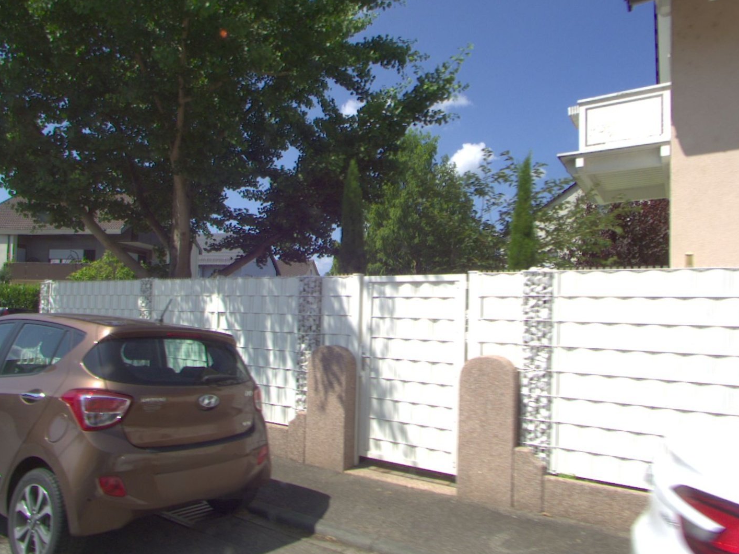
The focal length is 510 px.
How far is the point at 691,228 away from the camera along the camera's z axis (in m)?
6.07

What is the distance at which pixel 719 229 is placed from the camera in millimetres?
5929

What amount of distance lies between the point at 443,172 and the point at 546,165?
1226mm

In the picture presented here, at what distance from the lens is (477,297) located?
187 inches

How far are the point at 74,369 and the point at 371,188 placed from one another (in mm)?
5732

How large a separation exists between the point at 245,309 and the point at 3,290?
30926 millimetres

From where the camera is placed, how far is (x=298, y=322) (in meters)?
5.71

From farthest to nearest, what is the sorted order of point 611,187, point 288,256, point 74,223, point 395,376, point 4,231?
point 4,231 > point 611,187 > point 288,256 > point 74,223 > point 395,376

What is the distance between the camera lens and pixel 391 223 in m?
33.2

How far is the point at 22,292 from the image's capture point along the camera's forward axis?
29.7m

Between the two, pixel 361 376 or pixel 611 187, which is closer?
pixel 361 376

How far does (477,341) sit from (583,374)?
93 cm

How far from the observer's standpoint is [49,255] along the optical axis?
123ft

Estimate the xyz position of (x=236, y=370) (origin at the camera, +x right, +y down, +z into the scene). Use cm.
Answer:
(-106, 72, 403)

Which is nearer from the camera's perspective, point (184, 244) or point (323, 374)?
point (323, 374)

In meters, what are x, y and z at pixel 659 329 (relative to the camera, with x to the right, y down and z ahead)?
(2.21, 0.38, 3.93)

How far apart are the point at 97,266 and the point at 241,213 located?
26.2 meters

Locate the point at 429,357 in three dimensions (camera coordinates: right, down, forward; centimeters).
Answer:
(58, 76, 496)

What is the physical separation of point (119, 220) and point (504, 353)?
8.08m

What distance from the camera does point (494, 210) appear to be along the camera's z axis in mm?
6797

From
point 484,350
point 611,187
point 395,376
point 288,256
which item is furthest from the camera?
point 611,187

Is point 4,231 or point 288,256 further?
point 4,231

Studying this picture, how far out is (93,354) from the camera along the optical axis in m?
3.13
